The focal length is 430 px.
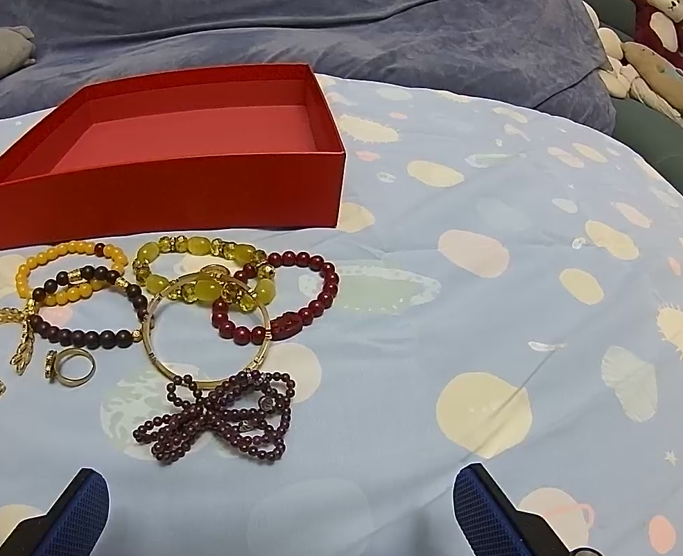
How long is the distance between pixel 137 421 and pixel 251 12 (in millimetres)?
1311

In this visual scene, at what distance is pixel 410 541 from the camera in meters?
0.13

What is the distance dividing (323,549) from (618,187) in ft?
1.54

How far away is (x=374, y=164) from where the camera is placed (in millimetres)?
337

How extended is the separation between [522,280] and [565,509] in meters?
0.14

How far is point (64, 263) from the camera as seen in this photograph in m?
0.22

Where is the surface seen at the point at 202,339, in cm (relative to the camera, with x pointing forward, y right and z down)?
(18.9, -6.3, 2.7)

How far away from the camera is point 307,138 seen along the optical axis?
365mm

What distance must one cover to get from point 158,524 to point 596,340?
237mm

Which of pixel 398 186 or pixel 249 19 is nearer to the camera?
pixel 398 186

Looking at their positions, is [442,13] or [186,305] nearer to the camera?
[186,305]

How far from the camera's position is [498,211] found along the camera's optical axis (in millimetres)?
306

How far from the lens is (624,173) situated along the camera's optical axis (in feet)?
1.49

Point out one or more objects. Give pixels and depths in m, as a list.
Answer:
- empty red rectangular cardboard box [169, 165]: 0.217 m
- bow [225, 418]: 0.155 m

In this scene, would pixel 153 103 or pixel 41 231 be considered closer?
pixel 41 231

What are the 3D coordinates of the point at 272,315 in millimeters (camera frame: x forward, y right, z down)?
(204, -33, 18)

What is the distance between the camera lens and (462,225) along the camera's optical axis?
0.28 metres

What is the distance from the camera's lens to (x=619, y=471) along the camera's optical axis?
0.501 ft
